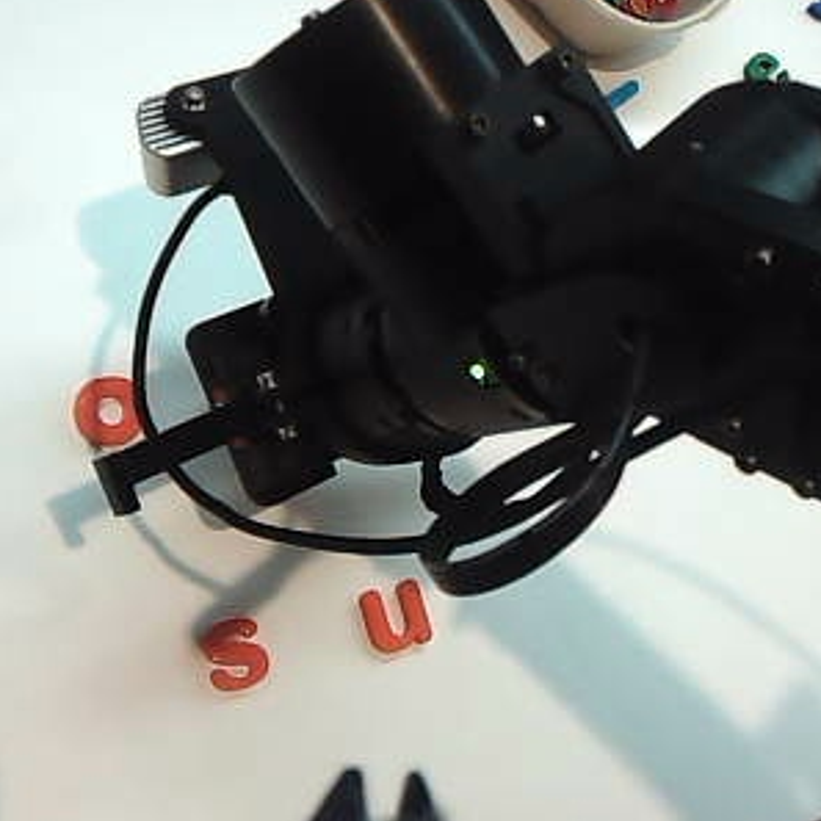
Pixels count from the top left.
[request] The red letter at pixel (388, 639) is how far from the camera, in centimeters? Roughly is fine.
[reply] The depth at the red letter at pixel (388, 639) is 45 centimeters.
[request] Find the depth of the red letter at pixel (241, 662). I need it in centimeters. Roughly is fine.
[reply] The distance from the camera to the red letter at pixel (241, 662) is 43 centimeters.
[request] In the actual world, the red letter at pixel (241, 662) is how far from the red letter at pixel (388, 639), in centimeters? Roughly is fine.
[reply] The distance from the red letter at pixel (241, 662) to the red letter at pixel (388, 639) is 5 centimeters.
